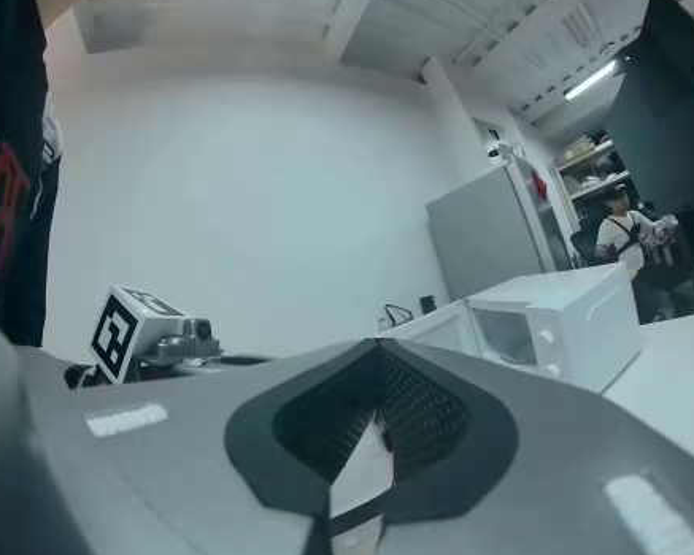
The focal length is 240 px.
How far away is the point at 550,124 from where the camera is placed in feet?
7.753

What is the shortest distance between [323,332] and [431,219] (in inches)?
32.16

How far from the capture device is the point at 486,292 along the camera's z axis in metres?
0.772

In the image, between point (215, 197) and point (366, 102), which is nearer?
point (215, 197)

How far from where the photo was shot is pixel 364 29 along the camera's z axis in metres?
1.246

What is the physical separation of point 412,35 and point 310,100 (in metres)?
1.176

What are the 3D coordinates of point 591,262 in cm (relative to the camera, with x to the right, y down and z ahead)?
(243.4, -0.8, 170.6)

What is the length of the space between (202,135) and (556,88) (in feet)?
13.943

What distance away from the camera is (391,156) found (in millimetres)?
1411

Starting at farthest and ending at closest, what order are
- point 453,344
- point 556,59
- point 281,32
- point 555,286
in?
point 556,59 > point 281,32 > point 453,344 > point 555,286

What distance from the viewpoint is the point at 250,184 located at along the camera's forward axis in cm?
108.7

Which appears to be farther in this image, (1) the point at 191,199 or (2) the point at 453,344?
(1) the point at 191,199

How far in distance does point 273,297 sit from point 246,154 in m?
0.725

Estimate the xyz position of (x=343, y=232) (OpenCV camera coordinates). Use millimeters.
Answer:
(-19, -230, 1221)

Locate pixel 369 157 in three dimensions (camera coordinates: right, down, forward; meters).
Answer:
(0.124, -0.735, 1.349)

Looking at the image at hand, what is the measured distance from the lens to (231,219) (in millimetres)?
1041

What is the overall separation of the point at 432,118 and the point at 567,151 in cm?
227.5

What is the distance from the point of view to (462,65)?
1.641 m

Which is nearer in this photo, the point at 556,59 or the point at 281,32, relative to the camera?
the point at 281,32

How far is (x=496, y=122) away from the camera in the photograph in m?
1.597

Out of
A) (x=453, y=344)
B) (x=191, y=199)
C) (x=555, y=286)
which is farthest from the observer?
(x=191, y=199)

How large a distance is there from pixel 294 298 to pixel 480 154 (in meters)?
1.592

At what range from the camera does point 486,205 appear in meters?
0.959
